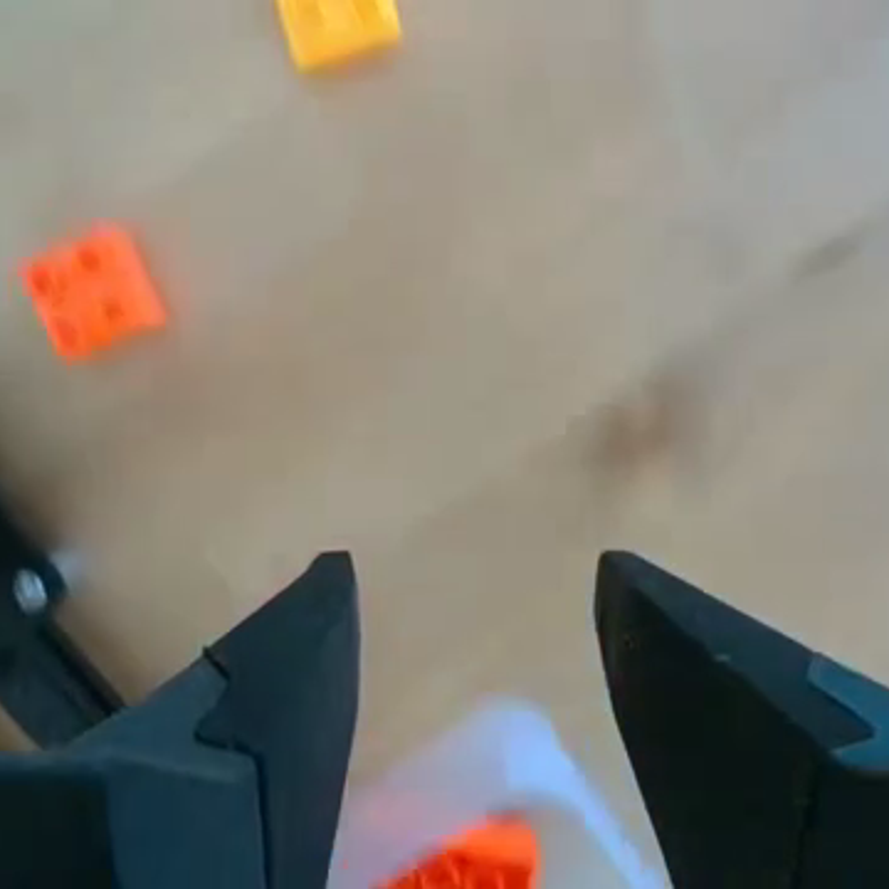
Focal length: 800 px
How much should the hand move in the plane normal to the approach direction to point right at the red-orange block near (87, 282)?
Go 4.1 in to the left and 0.8 in up.
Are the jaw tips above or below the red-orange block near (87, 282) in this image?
In the image, the jaw tips are below the red-orange block near (87, 282).
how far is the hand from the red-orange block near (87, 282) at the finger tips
7.3 in away.
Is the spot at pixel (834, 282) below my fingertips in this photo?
No.
